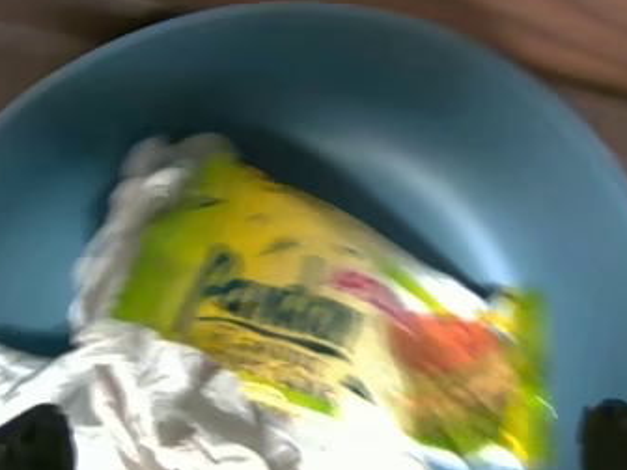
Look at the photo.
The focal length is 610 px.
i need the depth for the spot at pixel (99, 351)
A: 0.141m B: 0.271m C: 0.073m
A
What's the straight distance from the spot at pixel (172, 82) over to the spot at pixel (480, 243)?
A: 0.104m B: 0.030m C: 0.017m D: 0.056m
A
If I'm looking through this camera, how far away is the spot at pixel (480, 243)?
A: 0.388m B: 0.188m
B
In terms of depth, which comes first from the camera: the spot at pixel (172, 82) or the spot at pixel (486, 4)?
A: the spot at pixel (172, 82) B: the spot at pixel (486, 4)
A
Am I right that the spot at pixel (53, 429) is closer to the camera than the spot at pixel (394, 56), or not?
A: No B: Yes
B
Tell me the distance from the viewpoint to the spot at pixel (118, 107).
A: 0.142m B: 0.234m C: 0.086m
A
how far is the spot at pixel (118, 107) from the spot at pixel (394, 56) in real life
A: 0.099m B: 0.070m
B
